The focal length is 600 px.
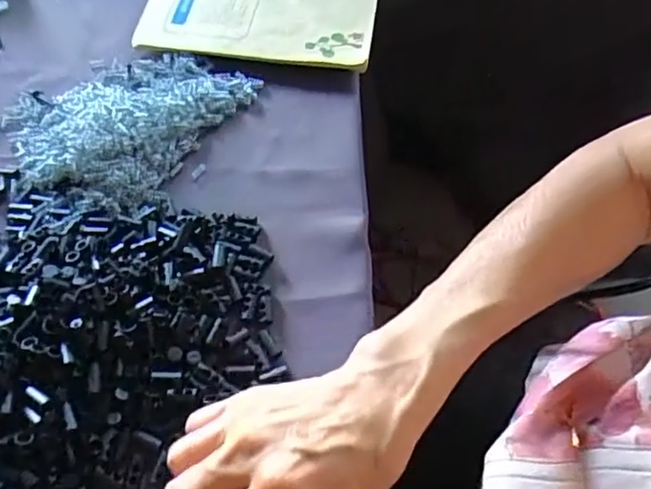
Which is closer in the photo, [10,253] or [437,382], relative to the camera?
[437,382]

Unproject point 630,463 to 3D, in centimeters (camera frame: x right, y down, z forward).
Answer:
(14.1, 10.2, 29.9)

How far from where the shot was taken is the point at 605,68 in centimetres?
73.3

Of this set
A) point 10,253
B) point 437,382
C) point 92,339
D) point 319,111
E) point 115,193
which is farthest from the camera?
point 319,111

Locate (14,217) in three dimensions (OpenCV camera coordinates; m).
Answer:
(-0.227, -0.020, 0.417)

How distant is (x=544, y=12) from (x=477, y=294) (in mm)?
457

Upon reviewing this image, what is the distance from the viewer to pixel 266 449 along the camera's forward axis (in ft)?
0.857

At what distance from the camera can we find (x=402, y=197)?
947 millimetres

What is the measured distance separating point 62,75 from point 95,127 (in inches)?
4.47

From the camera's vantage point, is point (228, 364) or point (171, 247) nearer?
point (228, 364)

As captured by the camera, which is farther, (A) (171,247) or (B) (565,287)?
(A) (171,247)

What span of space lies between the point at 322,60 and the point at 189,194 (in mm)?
171

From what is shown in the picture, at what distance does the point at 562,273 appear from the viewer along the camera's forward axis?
35.0cm

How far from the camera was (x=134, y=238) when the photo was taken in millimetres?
401

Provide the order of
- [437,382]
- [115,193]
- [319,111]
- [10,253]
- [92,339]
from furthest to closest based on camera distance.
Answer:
[319,111] > [115,193] > [10,253] > [92,339] > [437,382]

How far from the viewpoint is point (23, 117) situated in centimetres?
47.1

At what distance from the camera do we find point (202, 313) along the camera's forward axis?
37.3cm

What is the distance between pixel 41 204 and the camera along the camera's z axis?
0.421 metres

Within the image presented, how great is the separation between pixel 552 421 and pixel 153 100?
1.193 ft

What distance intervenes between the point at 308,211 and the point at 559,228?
0.170 m

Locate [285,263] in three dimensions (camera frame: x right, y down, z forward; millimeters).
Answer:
(-29, 13, 413)

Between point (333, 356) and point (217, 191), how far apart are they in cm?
15.4

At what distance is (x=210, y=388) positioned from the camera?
35.3 centimetres
